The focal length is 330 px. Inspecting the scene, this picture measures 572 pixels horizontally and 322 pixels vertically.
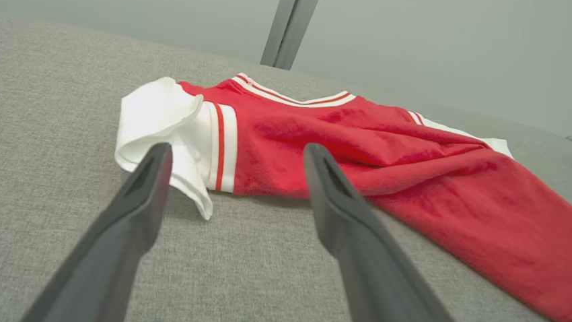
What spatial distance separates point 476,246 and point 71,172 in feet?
0.91

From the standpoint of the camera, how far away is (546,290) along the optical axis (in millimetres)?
248

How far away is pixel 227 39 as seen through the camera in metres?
0.67

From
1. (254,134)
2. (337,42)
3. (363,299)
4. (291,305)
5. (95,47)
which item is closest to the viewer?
(363,299)

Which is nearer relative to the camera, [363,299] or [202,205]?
[363,299]

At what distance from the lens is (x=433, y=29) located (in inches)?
30.55

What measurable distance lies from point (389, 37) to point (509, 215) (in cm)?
59.2

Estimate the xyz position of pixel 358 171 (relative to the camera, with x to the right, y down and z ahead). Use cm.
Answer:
(5.3, 0.7, 25.8)

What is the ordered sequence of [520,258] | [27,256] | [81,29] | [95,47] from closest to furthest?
[27,256] < [520,258] < [95,47] < [81,29]

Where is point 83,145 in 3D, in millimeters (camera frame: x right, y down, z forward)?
(-139, -10, 206)

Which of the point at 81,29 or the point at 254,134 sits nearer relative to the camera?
the point at 254,134

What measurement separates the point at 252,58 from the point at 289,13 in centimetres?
12.2

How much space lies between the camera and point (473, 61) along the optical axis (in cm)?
86.0

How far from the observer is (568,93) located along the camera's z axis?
1009 millimetres

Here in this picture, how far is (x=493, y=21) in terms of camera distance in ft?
2.62

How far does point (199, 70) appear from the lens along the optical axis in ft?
1.12

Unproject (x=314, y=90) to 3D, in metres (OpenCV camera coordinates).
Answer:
(0.034, -0.086, 0.403)

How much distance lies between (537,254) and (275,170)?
0.19 meters

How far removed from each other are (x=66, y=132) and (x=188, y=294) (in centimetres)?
14.3

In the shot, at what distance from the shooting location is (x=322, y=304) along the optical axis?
194 millimetres

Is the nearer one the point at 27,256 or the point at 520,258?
the point at 27,256

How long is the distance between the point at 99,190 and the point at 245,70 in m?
0.25

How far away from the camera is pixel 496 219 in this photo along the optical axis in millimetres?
265
